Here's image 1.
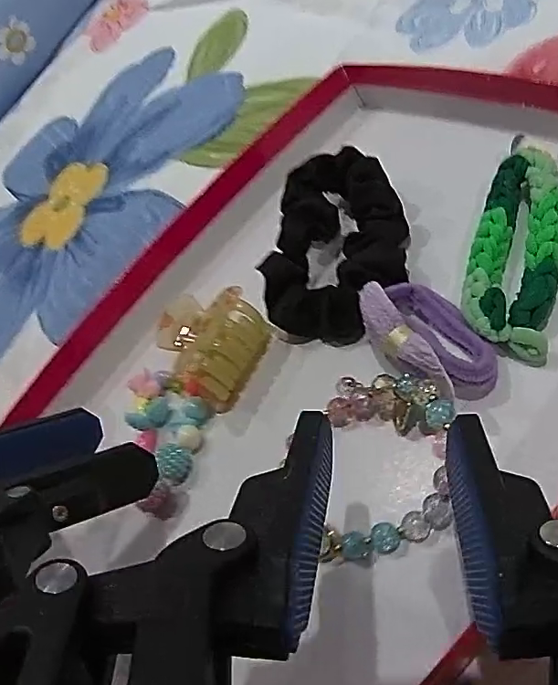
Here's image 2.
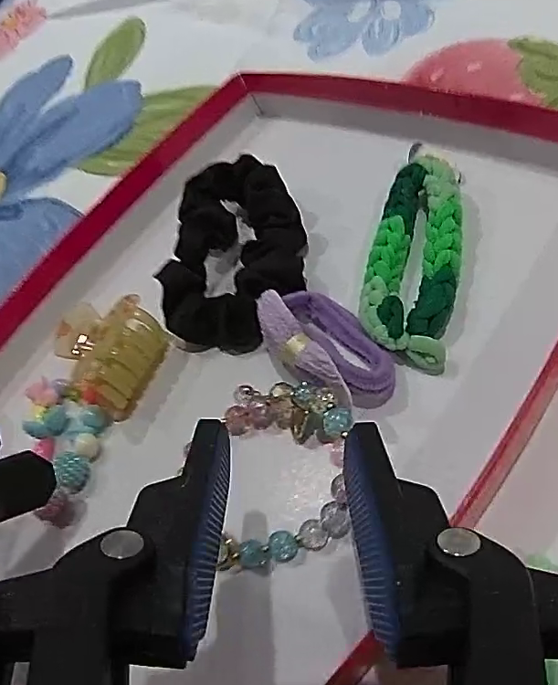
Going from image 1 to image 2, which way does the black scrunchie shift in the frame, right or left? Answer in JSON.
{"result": "left"}
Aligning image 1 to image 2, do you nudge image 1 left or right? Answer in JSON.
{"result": "left"}
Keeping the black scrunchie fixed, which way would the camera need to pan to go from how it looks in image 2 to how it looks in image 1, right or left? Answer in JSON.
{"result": "left"}
